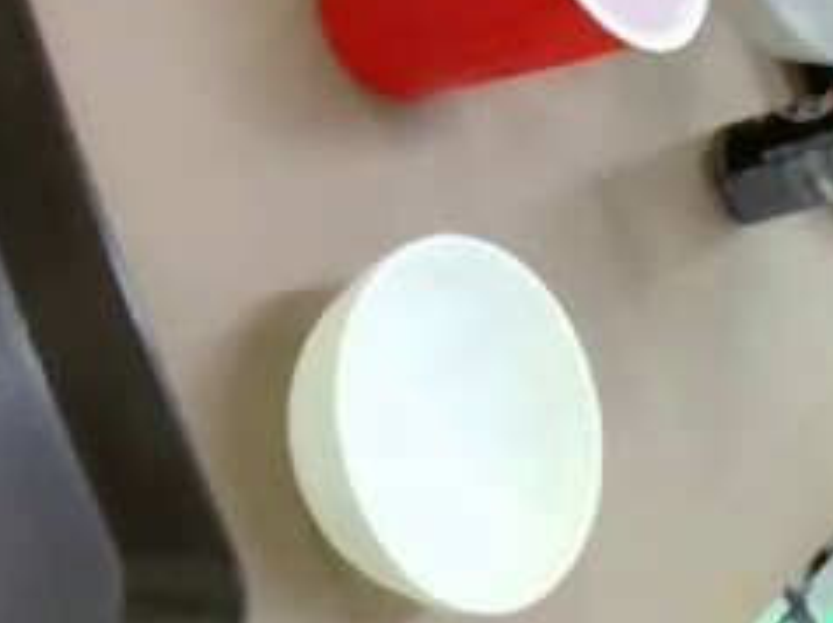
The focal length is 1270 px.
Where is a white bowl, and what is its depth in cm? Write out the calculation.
Pixel: (442, 390)
Endpoints: (446, 236), (446, 607)
Span in pixels = 607 - 236 = 371 px
Actual span: about 10.8 cm
Distance from the camera = focal length * actual span / span in pixels = 1270 * 10.8 / 371 = 37.0 cm
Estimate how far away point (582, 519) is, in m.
0.396
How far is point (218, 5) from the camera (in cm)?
38.0
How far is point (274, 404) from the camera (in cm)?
37.3
